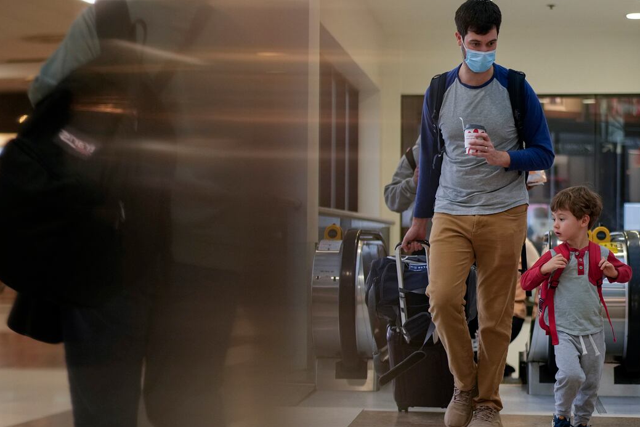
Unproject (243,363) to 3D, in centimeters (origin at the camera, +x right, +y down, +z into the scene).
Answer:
(-7, 14, 96)

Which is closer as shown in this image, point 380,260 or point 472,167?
point 472,167

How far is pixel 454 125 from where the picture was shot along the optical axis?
3667 mm

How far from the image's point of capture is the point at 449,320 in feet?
11.8

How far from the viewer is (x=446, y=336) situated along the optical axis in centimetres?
360

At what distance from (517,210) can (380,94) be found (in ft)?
28.7

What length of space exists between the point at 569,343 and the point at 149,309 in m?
2.87

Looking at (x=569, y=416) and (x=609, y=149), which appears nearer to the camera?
(x=569, y=416)

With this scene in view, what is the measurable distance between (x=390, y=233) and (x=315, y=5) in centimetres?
539

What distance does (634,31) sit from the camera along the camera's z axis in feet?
39.0

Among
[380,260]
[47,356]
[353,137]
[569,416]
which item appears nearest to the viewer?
[47,356]

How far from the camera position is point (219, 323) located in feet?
3.09

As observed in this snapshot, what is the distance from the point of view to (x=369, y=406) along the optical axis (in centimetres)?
451

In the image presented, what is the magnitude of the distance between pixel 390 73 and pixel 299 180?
11561 mm

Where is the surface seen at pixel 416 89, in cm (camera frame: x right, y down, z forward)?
(118, -152, 1232)

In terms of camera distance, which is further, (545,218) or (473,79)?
(545,218)

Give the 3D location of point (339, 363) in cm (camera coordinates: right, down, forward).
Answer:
(10, 81, 536)

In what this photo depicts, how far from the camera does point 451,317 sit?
3.59 metres

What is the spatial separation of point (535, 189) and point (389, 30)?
2.63m

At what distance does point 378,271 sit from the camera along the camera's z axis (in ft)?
13.9

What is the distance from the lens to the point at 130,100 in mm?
786

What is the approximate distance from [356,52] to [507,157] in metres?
6.82

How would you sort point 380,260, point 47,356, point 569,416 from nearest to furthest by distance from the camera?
1. point 47,356
2. point 569,416
3. point 380,260
